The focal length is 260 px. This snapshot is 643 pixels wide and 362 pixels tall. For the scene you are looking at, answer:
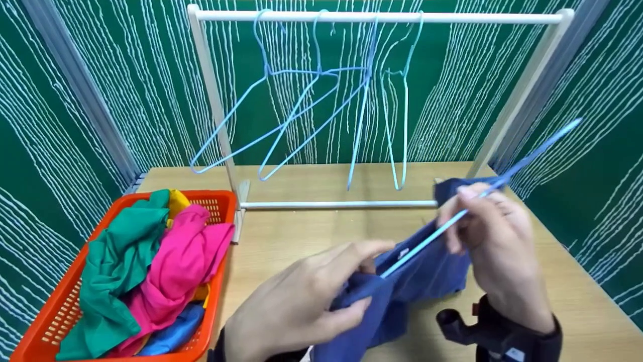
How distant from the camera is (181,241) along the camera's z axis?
0.436 metres

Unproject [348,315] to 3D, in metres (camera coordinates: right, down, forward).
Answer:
(0.037, 0.123, 0.246)

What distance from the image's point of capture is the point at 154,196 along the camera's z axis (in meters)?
0.570

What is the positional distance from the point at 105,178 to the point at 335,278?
831 mm

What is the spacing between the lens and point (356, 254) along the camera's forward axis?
9.16 inches

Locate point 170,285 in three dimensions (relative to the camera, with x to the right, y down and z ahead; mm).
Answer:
(-222, 162, 423)

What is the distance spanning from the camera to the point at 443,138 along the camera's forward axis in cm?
84.2

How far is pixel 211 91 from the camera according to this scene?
0.487 meters

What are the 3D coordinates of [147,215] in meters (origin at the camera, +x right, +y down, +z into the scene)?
(-0.256, 0.051, 0.420)

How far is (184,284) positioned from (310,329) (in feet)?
0.961

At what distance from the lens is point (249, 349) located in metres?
0.228

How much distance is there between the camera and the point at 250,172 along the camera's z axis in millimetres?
812

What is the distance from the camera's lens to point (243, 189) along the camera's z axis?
30.13 inches

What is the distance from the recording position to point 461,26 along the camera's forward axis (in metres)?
0.617
